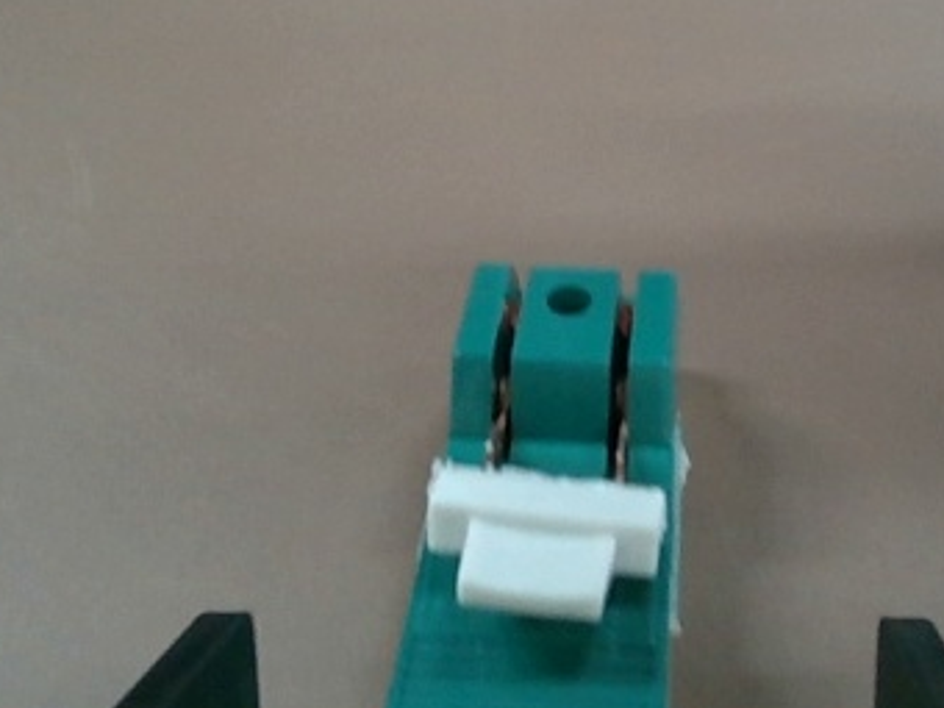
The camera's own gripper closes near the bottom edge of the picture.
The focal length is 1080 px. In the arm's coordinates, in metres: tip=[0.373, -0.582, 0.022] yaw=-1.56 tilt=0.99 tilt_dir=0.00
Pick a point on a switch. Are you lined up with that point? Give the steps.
Switch: at (542, 634)
Where the gripper would land if lowered straight down: (565, 680)
Offset right in the image ≈ -0.004 m
Offset up in the image ≈ 0.008 m
Image right, in the arm's axes = (cos(yaw), sin(yaw)) = (cos(-1.56), sin(-1.56)) = (0.011, -1.000)
Image up, in the arm's axes = (-sin(yaw), cos(yaw)) = (1.000, 0.011)
Move = offset right · image right + offset up · image up = -0.004 · (0.011, -1.000) + 0.008 · (1.000, 0.011) = (0.008, 0.004) m
Target = tip + move = (0.373, -0.582) + (0.008, 0.004) = (0.381, -0.578) m
Length of the move = √(0.008² + 0.004²) = 0.009 m
Lined up (within 0.02 m)? 0.009 < 0.02, so yes
